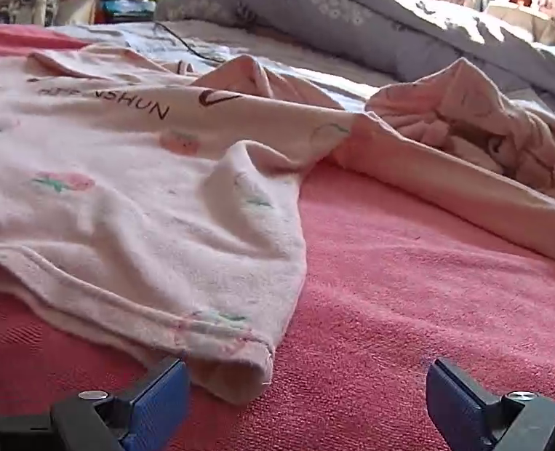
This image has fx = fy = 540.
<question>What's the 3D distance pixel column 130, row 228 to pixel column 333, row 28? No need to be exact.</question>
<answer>100 centimeters.</answer>
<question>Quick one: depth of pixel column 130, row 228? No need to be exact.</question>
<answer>24 centimeters.</answer>
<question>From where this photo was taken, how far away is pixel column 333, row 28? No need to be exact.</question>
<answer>113 centimeters.</answer>
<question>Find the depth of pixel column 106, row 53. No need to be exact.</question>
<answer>61 centimeters.</answer>
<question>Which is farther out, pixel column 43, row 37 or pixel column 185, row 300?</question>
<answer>Pixel column 43, row 37.</answer>
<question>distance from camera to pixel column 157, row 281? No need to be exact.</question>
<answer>21 centimeters.</answer>
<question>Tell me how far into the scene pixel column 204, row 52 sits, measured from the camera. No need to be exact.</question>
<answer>88 centimeters.</answer>
